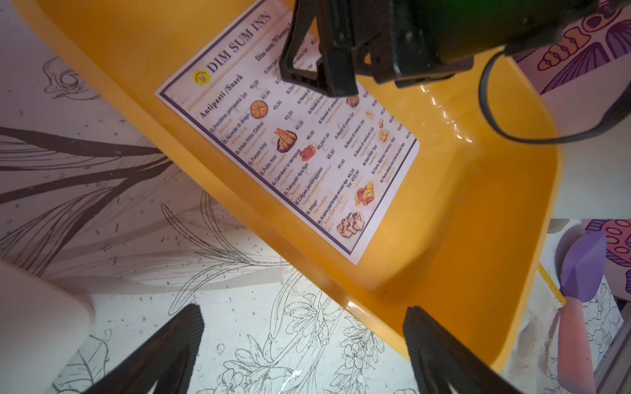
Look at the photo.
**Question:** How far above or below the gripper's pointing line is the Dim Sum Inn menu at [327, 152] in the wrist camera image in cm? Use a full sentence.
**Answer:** The TCP, moving up or down in the tool frame to center on the Dim Sum Inn menu, needs to go 2.7 cm up.

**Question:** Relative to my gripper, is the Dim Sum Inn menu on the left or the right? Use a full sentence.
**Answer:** With the gripper as reference, the Dim Sum Inn menu sits to the right.

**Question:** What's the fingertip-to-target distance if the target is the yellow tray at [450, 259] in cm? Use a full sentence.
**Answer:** Measured from the fingertips, the yellow tray is 18.3 cm away.

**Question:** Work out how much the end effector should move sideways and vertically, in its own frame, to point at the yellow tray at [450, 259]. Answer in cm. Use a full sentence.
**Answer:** To center the yellow tray at [450, 259] on the tool axis, the gripper moves 14.0 cm right and 6.1 cm down.

